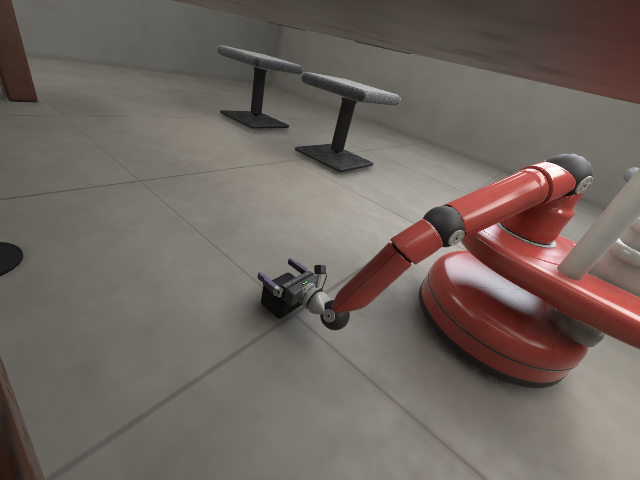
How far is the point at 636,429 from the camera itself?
2.621ft

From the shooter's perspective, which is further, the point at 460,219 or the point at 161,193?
the point at 161,193

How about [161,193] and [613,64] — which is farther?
[161,193]

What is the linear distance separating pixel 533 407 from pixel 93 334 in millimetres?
1130

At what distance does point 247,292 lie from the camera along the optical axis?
90.2 cm

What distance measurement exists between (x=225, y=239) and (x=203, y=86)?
3.38 m

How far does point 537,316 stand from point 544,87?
3.23 meters

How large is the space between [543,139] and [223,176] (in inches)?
131.71

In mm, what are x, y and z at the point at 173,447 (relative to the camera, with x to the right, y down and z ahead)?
(-270, 382, 538)

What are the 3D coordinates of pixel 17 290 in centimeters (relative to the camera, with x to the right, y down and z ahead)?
(-75.9, 12.7, 73.4)

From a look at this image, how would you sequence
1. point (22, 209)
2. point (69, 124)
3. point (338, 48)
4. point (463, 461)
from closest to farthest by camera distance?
point (463, 461)
point (22, 209)
point (69, 124)
point (338, 48)

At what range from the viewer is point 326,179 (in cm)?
187.9

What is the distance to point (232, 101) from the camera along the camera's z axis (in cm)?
328.2

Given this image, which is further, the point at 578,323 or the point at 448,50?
the point at 578,323

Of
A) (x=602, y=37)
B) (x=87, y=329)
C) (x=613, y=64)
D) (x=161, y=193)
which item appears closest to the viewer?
(x=602, y=37)

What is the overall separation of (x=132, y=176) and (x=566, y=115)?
12.519 feet

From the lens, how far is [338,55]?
14.066ft

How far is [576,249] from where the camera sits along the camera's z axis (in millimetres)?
667

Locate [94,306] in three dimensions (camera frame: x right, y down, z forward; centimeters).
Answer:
(-57.4, 16.9, 74.5)

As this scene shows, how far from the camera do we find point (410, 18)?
0.15 m

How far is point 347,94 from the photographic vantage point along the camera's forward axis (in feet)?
5.72

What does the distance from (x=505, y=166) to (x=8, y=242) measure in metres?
4.06

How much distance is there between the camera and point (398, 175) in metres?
2.31
